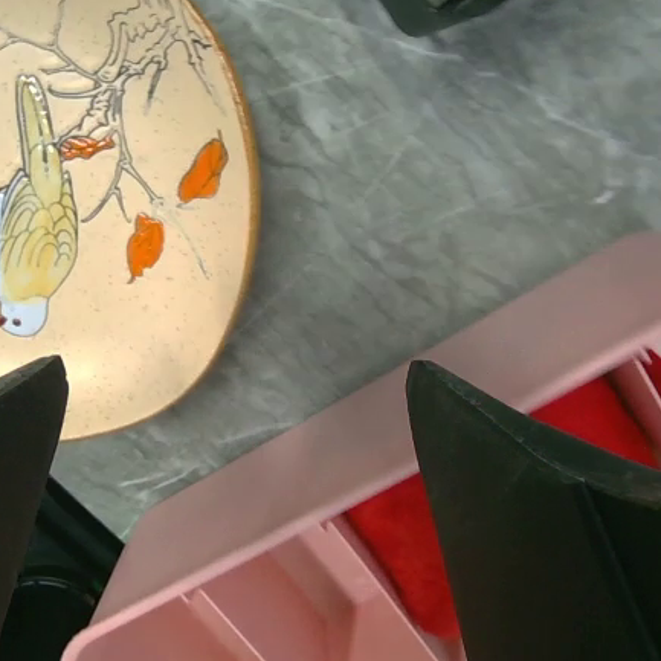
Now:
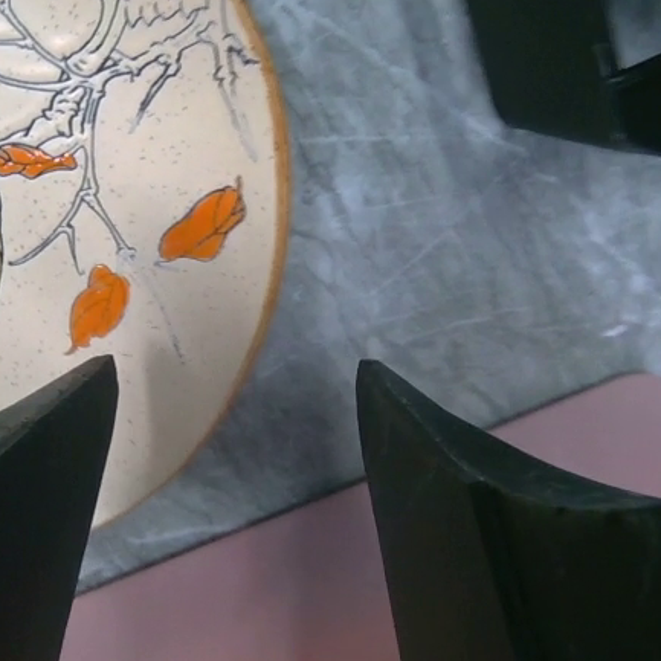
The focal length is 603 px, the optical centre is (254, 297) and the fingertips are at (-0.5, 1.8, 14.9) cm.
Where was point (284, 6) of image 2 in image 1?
out of view
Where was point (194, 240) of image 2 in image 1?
[200, 184]
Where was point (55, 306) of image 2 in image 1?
[115, 248]
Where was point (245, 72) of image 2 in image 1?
[205, 54]
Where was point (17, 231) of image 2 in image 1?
[83, 197]
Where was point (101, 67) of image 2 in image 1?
[119, 74]
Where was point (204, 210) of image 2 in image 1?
[203, 160]
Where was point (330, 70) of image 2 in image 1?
[277, 35]
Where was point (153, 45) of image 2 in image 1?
[147, 50]
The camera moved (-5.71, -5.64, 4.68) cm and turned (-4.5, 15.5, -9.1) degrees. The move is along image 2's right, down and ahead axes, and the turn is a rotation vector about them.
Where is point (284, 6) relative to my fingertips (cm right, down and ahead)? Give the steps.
In image 1: out of view, so can't triangulate
Estimated depth ≈ 16.8 cm
Right of the camera = (x − centre x) × depth ÷ focal length = (284 − 254) × 16.8 ÷ 603 = 0.8 cm
Down from the camera = (y − centre y) × depth ÷ focal length = (6 − 297) × 16.8 ÷ 603 = -8.1 cm
From the fingertips = (right, down, depth) − fingertips = (0.8, -8.1, 16.8) − (-0.5, 1.8, 14.9) = (1.3, -9.9, 1.9) cm
Between the fingers? no
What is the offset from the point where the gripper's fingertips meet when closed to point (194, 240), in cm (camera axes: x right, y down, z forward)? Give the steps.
In image 1: (200, 184)
Lens distortion: small
Without the rotation = (200, 184) rotated by (4.5, -15.5, 9.1) degrees = (50, 104)
Shift in x = 50 − 194 = -144 px
Pixels from centre = 50 − 254 = -204 px
Depth = (focal length × move right − pixels from centre × move ahead) ÷ shift = (603 × (-5.71) − (-204) × 4.68) ÷ (-144) = (-3443.13 − (-954.72)) ÷ (-144) = -2488.41 ÷ (-144) = 17.3 cm
Right of the camera = (x − centre x) × depth ÷ focal length = (194 − 254) × 17.3 ÷ 603 = -1.7 cm
Down from the camera = (y − centre y) × depth ÷ focal length = (240 − 297) × 17.3 ÷ 603 = -1.6 cm
From the fingertips = (right, down, depth) − fingertips = (-1.7, -1.6, 17.3) − (-0.5, 1.8, 14.9) = (-1.2, -3.4, 2.4) cm
Between the fingers? no
